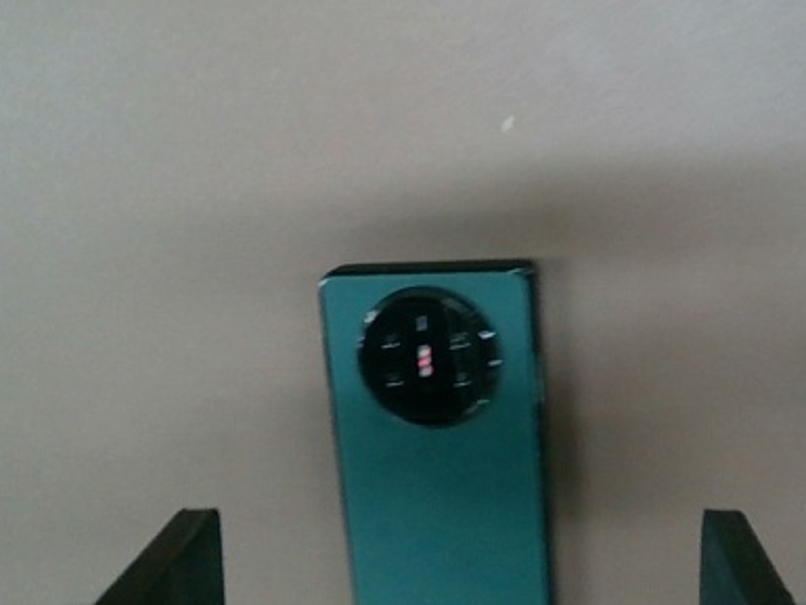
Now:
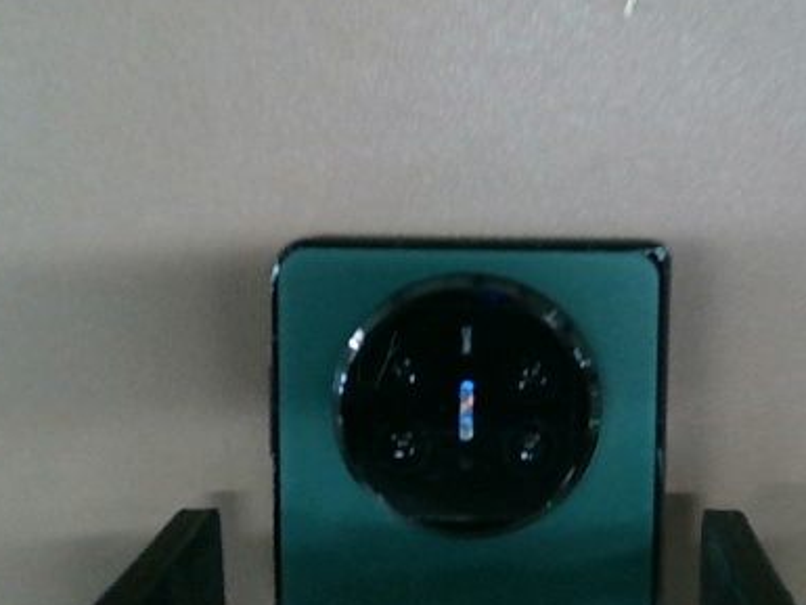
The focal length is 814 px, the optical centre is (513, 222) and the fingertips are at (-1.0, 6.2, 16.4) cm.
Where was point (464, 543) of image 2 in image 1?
[430, 431]
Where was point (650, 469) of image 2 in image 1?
[529, 393]
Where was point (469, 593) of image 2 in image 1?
[436, 458]
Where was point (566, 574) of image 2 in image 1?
[487, 450]
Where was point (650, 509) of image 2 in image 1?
[530, 419]
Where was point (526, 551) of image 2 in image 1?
[464, 437]
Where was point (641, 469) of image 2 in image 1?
[522, 396]
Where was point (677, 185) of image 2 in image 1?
[542, 227]
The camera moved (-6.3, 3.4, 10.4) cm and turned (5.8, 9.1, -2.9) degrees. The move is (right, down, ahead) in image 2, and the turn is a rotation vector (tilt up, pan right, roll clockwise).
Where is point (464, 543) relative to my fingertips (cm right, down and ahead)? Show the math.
Same point in image 1: (430, 431)
Lens distortion: small
With the camera's turn undone = (430, 431) rotated by (-5.8, -9.1, 2.9) degrees = (278, 522)
Disparity in x = 278 - 464 = -186 px
Pixels from centre = 278 - 513 = -235 px
Depth = (focal length * move right - pixels from centre * move ahead) / disparity = (814 * (-6.3) - (-235) * 10.4) / (-186) = (-5128.2 - (-2444)) / (-186) = -2684.2 / (-186) = 14.4 cm
Right of the camera = (x - centre x) * depth / focal length = (464 - 513) * 14.4 / 814 = -0.9 cm
Down from the camera = (y - centre y) * depth / focal length = (543 - 222) * 14.4 / 814 = 5.7 cm
Offset = (right, down, depth) - fingertips = (-0.9, 5.7, 14.4) - (-1.0, 6.2, 16.4) = (0.1, -0.5, -2.0) cm
Would closing now pinch that exact spot? yes
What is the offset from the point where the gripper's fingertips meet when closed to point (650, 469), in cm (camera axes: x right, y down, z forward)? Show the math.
Same point in image 1: (529, 393)
Lens distortion: small
With the camera's turn undone = (529, 393) rotated by (-5.8, -9.1, 2.9) degrees = (386, 481)
Disparity in x = 386 - 650 = -264 px
Pixels from centre = 386 - 513 = -127 px
Depth = (focal length * move right - pixels from centre * move ahead) / disparity = (814 * (-6.3) - (-127) * 10.4) / (-264) = (-5128.2 - (-1320.8)) / (-264) = -3807.4 / (-264) = 14.4 cm
Right of the camera = (x - centre x) * depth / focal length = (650 - 513) * 14.4 / 814 = 2.4 cm
Down from the camera = (y - centre y) * depth / focal length = (469 - 222) * 14.4 / 814 = 4.4 cm
Offset = (right, down, depth) - fingertips = (2.4, 4.4, 14.4) - (-1.0, 6.2, 16.4) = (3.4, -1.8, -2.0) cm
Would closing now pinch that exact spot? no
